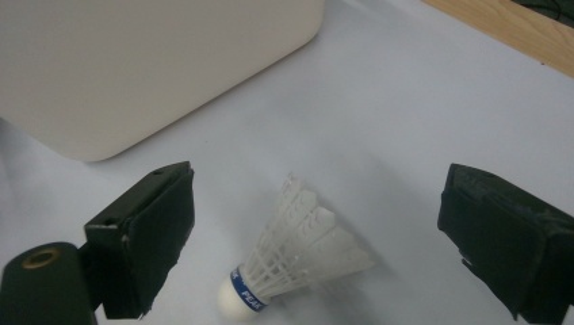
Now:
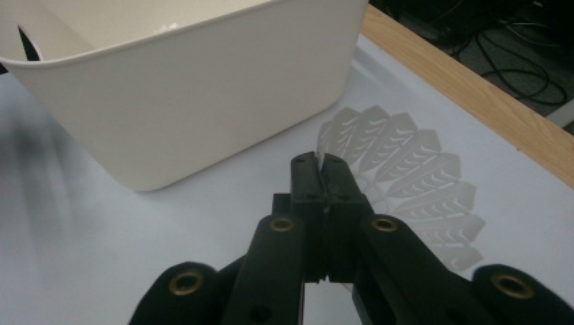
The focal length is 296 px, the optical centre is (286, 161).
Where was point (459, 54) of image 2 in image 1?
out of view
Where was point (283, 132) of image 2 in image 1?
[256, 76]
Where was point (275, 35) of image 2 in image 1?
out of view
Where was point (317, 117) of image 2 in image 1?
[295, 55]
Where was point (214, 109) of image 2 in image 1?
[150, 40]
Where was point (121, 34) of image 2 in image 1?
out of view
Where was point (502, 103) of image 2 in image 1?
[518, 17]
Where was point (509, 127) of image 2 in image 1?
[528, 44]
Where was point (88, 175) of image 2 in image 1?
[31, 151]
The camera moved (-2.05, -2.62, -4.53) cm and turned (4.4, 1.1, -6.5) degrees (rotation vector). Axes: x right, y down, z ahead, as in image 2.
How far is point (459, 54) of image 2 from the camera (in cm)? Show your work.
Same point in image 1: out of view, so can't triangulate
Depth by eye ≈ 143.4 cm
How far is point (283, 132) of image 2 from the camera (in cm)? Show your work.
Same point in image 1: (256, 76)
Lens distortion: small
Corrected for the turn = (256, 76) rotated by (-4.4, -1.1, 6.5) degrees = (259, 97)
Shift in y = 97 − 132 = -35 px
Pixels from centre = 97 − 161 = -64 px
Depth = (focal length × move down − pixels from centre × move ahead) / shift = (296 × (-2.62) − (-64) × (-4.53)) / (-35) = (-775.52 − 289.92) / (-35) = -1065.44 / (-35) = 30.4 cm
